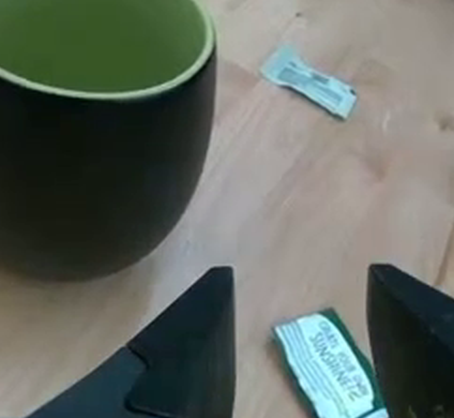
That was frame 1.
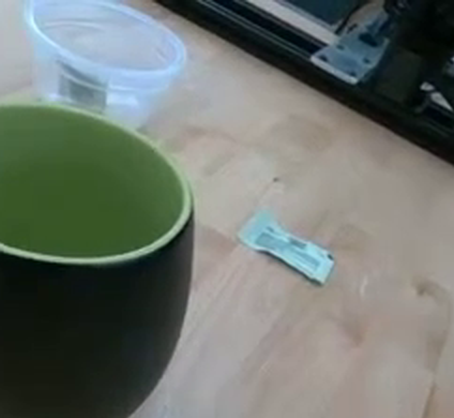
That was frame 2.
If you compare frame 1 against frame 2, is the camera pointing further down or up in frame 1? down
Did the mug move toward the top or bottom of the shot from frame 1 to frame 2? bottom
